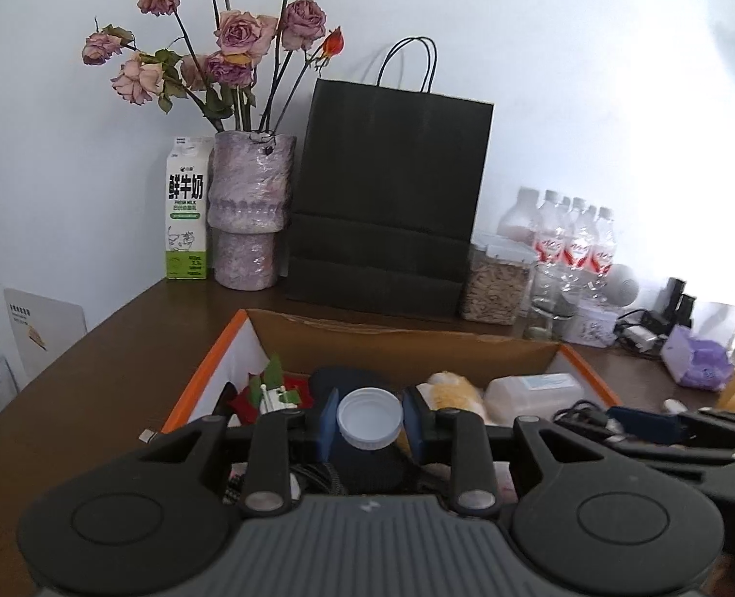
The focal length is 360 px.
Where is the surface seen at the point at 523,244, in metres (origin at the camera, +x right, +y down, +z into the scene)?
(0.267, -0.093, 0.574)

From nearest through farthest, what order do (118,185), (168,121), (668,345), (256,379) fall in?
(256,379) → (668,345) → (168,121) → (118,185)

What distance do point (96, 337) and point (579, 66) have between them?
87.5cm

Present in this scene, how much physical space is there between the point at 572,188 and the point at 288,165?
50.0cm

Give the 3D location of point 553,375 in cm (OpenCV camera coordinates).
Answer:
(16.5, 6.8, 28.5)

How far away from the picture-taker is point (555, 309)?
1.724 feet

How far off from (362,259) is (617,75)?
62.0cm

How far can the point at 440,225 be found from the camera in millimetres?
495

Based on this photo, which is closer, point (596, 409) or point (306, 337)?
point (596, 409)

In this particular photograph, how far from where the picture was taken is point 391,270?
1.719 ft

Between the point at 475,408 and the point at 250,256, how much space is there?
41.6 cm

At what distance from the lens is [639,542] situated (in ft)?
0.119

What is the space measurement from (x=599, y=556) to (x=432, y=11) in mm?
685

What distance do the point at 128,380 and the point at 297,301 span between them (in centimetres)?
28.8

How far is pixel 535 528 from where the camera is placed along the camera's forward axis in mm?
47

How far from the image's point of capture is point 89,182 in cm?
59.1

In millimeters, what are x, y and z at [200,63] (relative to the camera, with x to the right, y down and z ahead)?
(-252, -357, 419)

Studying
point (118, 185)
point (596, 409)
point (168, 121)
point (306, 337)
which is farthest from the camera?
point (118, 185)

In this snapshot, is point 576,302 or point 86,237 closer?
point 576,302

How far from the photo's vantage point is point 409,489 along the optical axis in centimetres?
21.8

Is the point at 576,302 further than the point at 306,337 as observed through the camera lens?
Yes

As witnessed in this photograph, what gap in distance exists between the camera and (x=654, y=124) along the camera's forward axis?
498mm

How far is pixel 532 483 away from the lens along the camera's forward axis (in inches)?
2.67
